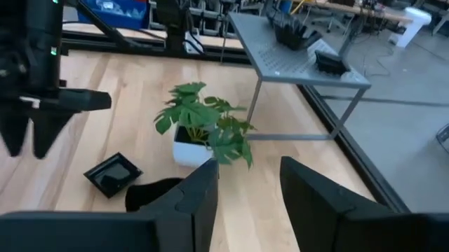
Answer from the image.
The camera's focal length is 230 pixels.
Would the square mini plate at pixel [116, 172] mostly fit inside a crop of the image's left half? Answer in JSON.
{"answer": "yes"}
Would lifting the square mini plate at pixel [116, 172] straight up in the picture leave it on the right side of the image? Answer in JSON.
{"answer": "no"}
